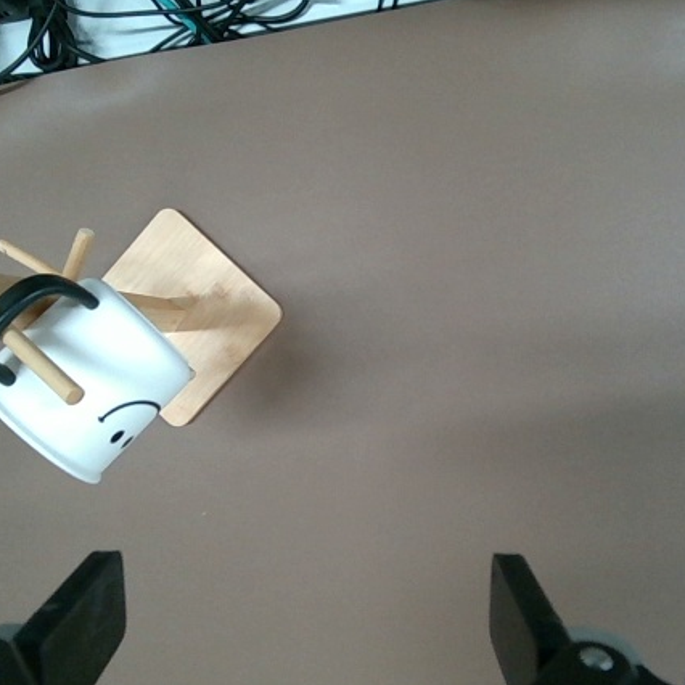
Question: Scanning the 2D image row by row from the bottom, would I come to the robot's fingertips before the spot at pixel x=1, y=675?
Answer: no

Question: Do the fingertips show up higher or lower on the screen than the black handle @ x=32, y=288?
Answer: lower

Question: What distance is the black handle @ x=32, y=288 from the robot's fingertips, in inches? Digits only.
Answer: 8.8

